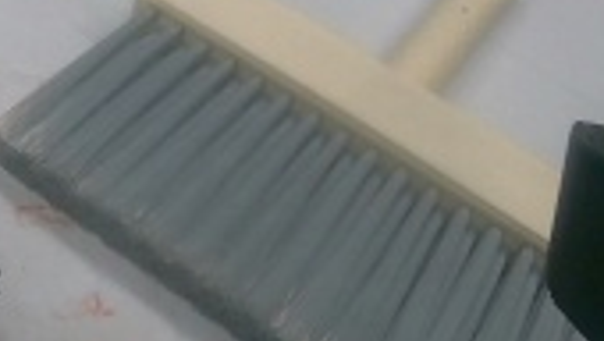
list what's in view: grey-bristled brush, pale surface with reddish marks, dark gripper part
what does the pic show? A brush with grey bristles and a pale wood-coloured head and handle lies on a whitish surface with a few reddish marks, with a dark gripper part at the right edge.
Is the brush @ <346, 161> set back farther from the camera than point <58, 207>? Return a boolean. true
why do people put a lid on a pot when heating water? It keeps the heat in so the water boils sooner.
Looking at this photo, what's the depth of point <317, 104>? approximately 21.8 cm
Length of the straight line joining point <339, 211> and the brush @ <346, 161>? approximately 1.8 cm
